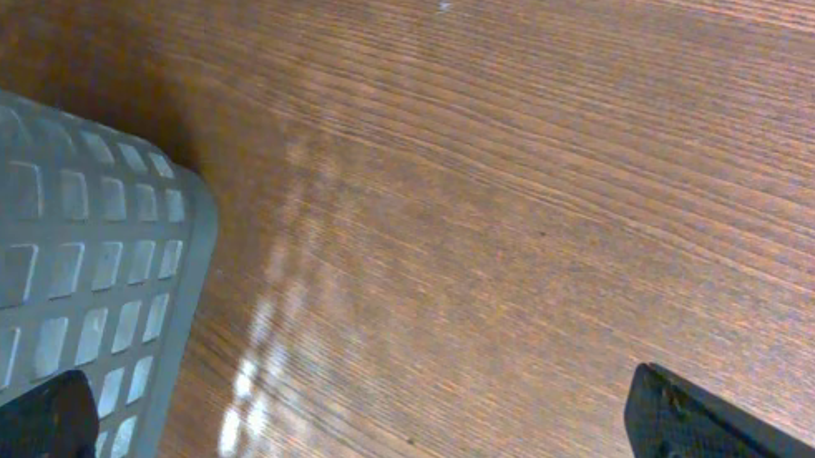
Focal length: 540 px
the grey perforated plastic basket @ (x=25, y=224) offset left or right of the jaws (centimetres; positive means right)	-12.8
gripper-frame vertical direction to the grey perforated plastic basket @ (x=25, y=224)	down
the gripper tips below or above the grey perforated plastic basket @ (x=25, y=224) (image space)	below
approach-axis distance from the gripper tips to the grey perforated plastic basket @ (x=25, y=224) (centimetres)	10.7
